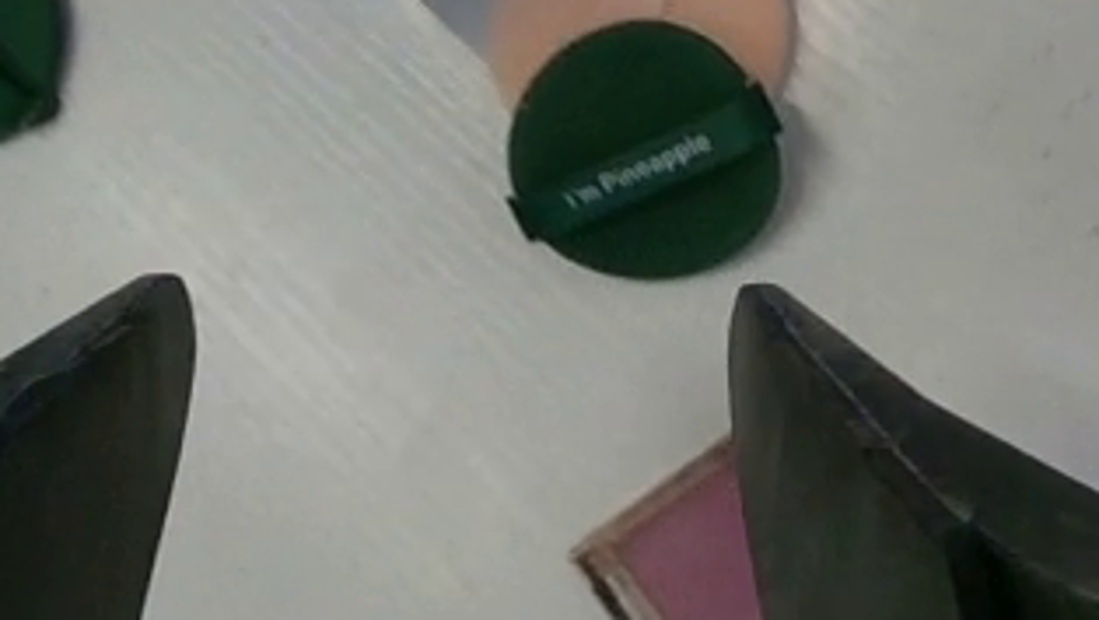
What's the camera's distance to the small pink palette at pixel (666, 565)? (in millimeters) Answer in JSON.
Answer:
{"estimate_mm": 266}
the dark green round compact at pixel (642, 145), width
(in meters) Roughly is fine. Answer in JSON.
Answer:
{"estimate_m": 0.05}
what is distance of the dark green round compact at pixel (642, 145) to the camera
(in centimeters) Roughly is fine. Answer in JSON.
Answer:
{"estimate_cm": 25}
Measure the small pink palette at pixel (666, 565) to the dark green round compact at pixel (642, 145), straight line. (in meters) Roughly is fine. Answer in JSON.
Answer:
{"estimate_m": 0.08}
